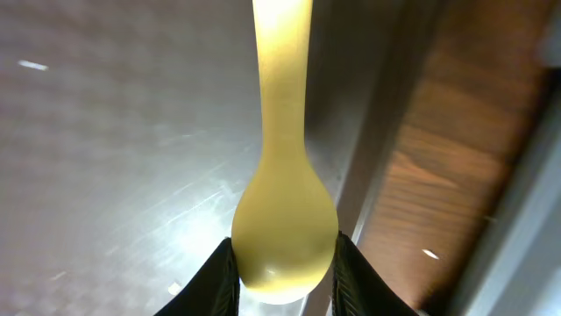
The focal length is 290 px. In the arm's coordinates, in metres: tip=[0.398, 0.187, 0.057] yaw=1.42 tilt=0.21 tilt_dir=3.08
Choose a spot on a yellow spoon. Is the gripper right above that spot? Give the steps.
Yellow spoon: pixel (285, 226)
Going straight down, the gripper lands at: (277, 261)
Offset right in the image ≈ 0.003 m
Offset up in the image ≈ 0.017 m
Image right, in the arm's axes = (cos(yaw), sin(yaw)) = (cos(1.42), sin(1.42)) = (0.150, 0.989)
Image up, in the arm's axes = (-sin(yaw), cos(yaw)) = (-0.989, 0.150)
Move = offset right × image right + offset up × image up = 0.003 × (0.150, 0.989) + 0.017 × (-0.989, 0.150) = (-0.016, 0.006) m
New position = tip + move = (0.398, 0.187) + (-0.016, 0.006) = (0.382, 0.193) m
Length of the move = √((-0.016)² + 0.006²) = 0.017 m
Lined up (within 0.02 m)? 0.017 < 0.02, so yes
